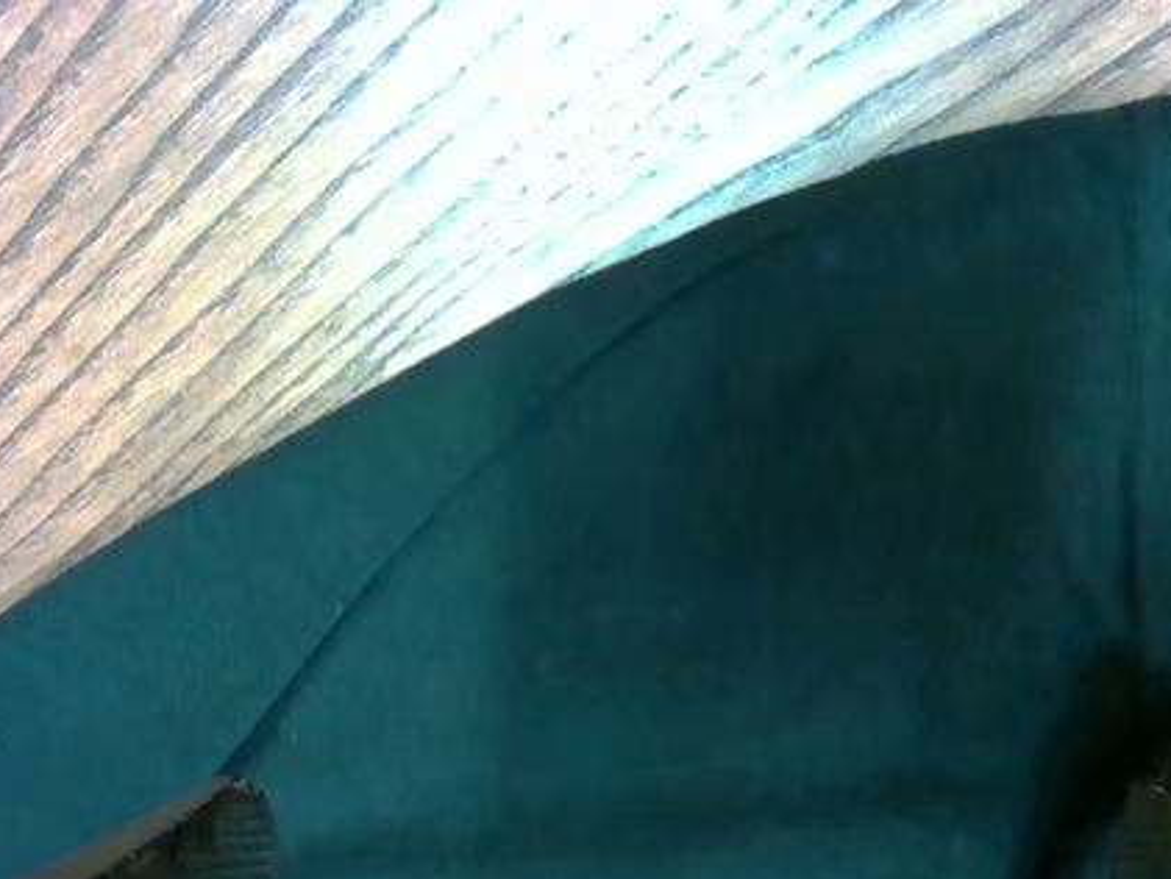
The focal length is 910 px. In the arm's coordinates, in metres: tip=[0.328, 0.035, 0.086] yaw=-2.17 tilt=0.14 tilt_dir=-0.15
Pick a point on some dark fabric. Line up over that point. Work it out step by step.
Dark fabric: pixel (735, 593)
Going straight down, the gripper lands at: (723, 531)
Gap right in the picture ≈ 0.003 m
Gap up in the picture ≈ -0.014 m
Picture right, in the arm's axes = (cos(yaw), sin(yaw)) = (cos(-2.17), sin(-2.17)) = (-0.564, -0.826)
Picture up, in the arm's axes = (-sin(yaw), cos(yaw)) = (0.826, -0.564)
Move = gap right * picture right + gap up * picture up = 0.003 * (-0.564, -0.826) + (-0.014) * (0.826, -0.564) = (-0.013, 0.005) m
Target = tip + move = (0.328, 0.035) + (-0.013, 0.005) = (0.315, 0.040) m
Length of the move = sqrt((-0.013)^2 + 0.005^2) = 0.014 m
Lined up to begin with (within 0.02 m)? 0.014 < 0.02, so yes
